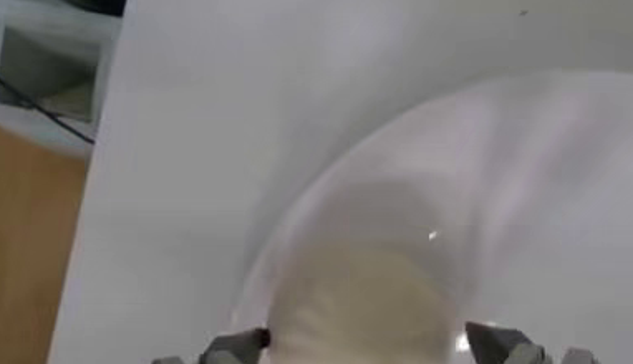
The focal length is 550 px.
> What's the depth of pixel (572, 295) in this frame? Reply in plain English.
The depth is 9.5 inches.
> Is pixel (67, 253) more distant from the camera than 20 inches? True or false?
True
> Report the depth value at pixel (20, 196). Reply in plain English.
Maybe 45.8 inches.
